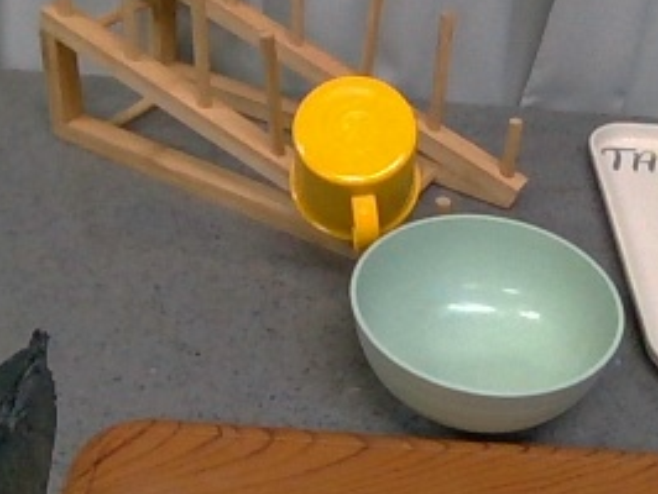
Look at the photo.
distance camera to the surface at <471, 356> = 52.8 centimetres
depth order the surface at <152, 122> vs the surface at <594, 426> - farther = The surface at <152, 122>
the surface at <295, 226> z distance from camera = 61.9 centimetres
which farther the surface at <263, 23> vs the surface at <436, 445> = The surface at <263, 23>
